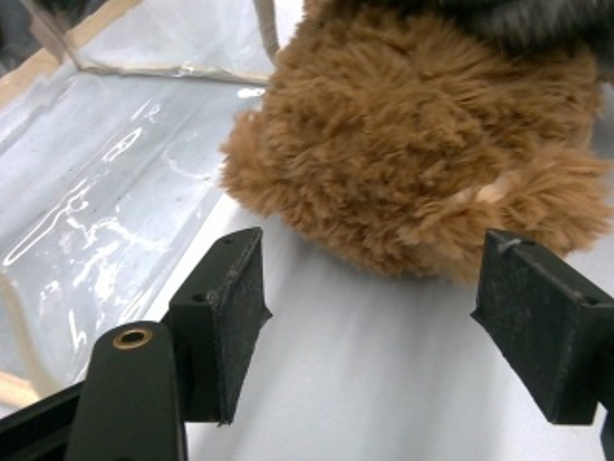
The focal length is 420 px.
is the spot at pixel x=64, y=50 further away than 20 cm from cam yes
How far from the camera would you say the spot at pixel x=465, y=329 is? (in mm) about 174 mm
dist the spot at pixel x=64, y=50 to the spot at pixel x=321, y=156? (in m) about 0.292 m
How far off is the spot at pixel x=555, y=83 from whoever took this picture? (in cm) about 15.0 cm
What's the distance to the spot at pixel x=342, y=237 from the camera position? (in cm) about 17.3 cm
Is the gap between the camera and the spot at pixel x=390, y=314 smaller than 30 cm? yes
